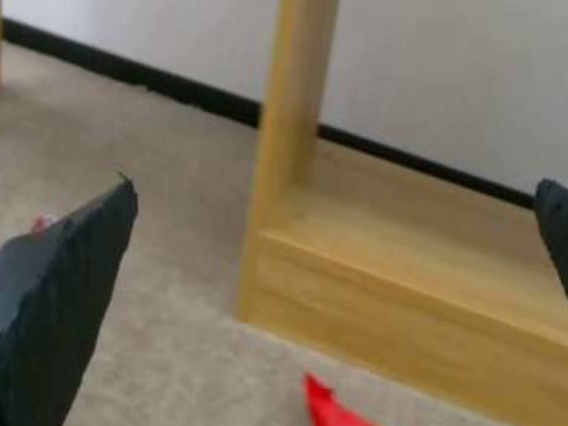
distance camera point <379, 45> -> 108.5 cm
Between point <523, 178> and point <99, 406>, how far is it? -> 96.6 cm
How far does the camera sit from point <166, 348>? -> 51.2 cm
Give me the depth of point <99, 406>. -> 43.8 cm
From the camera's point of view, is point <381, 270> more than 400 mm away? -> yes
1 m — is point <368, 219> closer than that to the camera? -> yes
